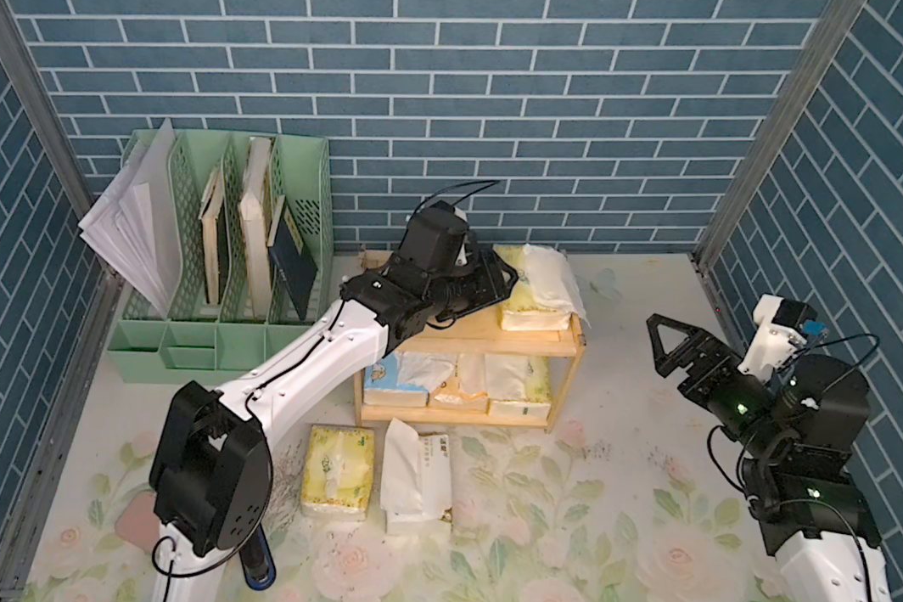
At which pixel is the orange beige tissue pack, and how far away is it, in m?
(451, 393), 0.960 m
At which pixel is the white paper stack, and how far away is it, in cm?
(135, 233), 92.9 cm
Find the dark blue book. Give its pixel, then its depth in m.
(290, 252), 1.107 m
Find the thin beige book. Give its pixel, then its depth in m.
(212, 205), 1.013 m
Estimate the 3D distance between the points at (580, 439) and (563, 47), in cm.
60.4
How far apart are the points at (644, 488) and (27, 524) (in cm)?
92.0
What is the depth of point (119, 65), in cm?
96.2
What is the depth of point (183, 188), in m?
1.070
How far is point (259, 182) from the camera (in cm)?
96.0
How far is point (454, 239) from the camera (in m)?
0.680
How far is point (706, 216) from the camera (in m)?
1.217
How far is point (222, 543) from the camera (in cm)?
53.1
